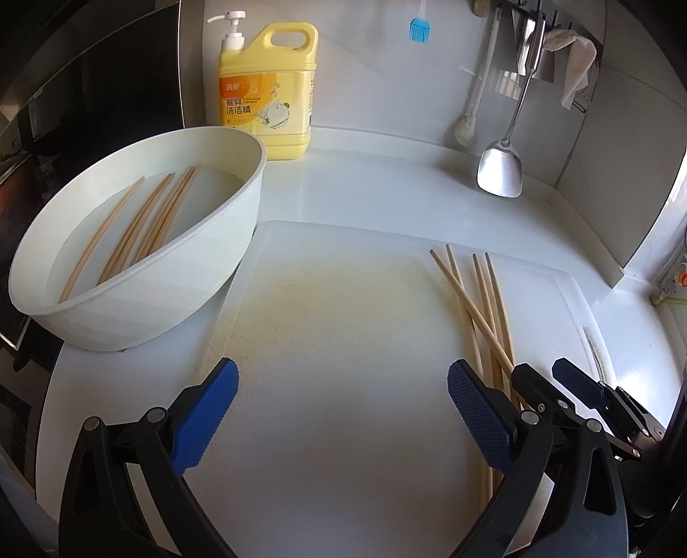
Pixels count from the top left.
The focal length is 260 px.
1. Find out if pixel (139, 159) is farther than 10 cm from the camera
Yep
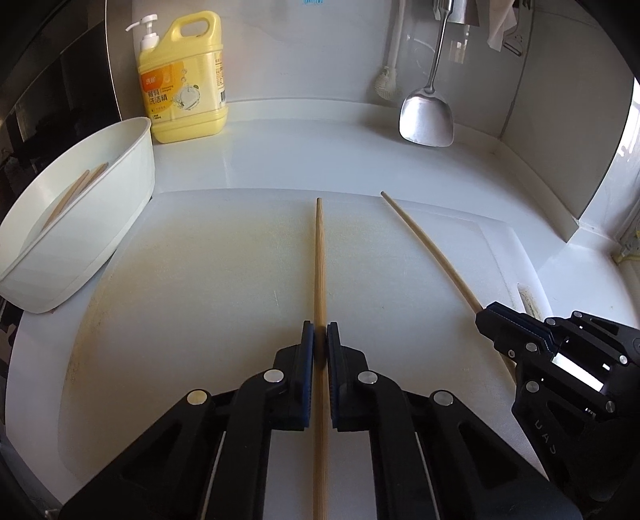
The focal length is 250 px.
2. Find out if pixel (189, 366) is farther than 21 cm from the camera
Nope
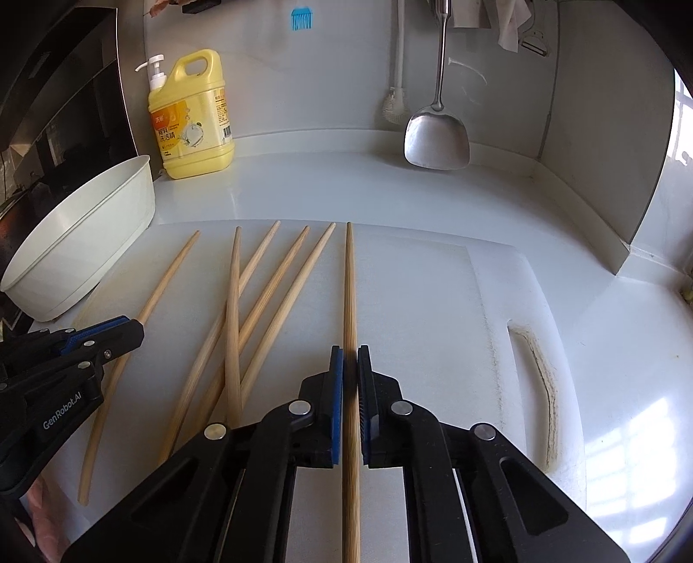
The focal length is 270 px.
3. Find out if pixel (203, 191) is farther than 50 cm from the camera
Nope
